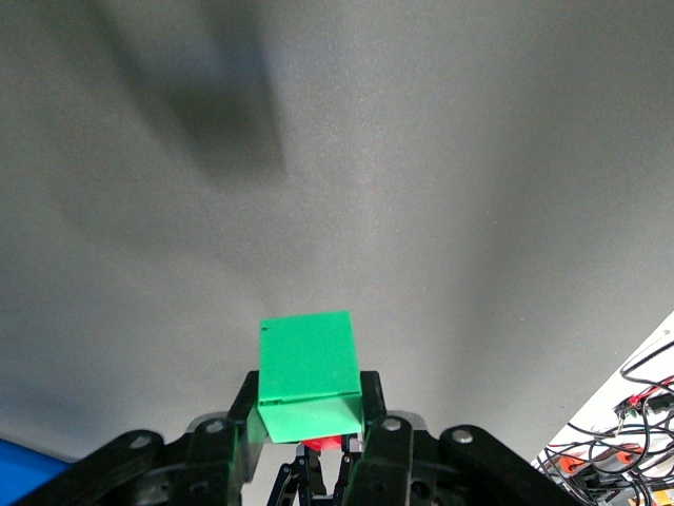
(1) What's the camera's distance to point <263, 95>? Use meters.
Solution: The distance from the camera to point <263, 95> is 0.170 meters.
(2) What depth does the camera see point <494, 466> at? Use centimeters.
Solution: From the viewpoint of this photo, point <494, 466> is 9.7 centimeters away.
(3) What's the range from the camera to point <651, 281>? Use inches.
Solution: The estimated depth of point <651, 281> from the camera is 12.9 inches.
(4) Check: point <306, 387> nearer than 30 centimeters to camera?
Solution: Yes.
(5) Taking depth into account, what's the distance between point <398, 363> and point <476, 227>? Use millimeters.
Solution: Point <476, 227> lies at a distance from point <398, 363> of about 162 millimeters.
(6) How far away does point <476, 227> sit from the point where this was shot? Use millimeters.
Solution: In camera coordinates, point <476, 227> has a depth of 248 millimeters.
